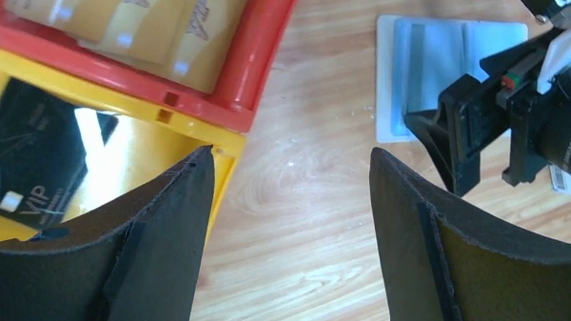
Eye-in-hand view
<question>Would pushing the black card at pixel (27,150) toward the gripper mean moving it rightward in the camera's view?
1) yes 2) no</question>
<answer>1</answer>
<question>Which of left or right would make the claim 'the black card at pixel (27,150) isn't on the gripper's ___' a lie, judging by the camera view?
1) left 2) right</question>
<answer>1</answer>
